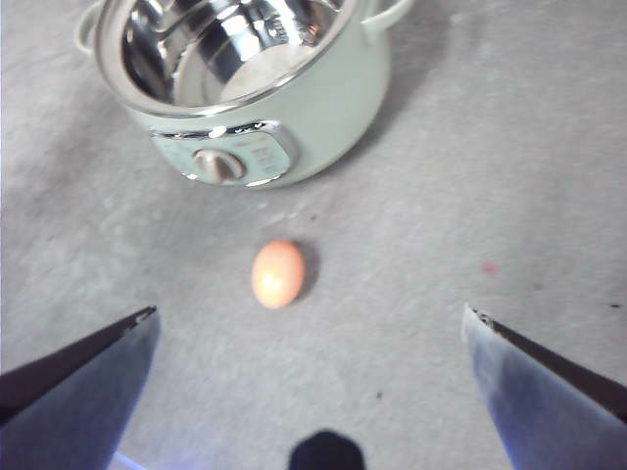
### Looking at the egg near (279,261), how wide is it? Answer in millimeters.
44 millimeters

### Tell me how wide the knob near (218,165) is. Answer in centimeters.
3.9 centimeters

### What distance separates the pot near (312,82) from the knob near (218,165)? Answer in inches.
3.8 inches

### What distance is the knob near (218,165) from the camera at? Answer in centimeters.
34.7 centimeters

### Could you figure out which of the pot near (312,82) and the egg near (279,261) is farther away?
the egg

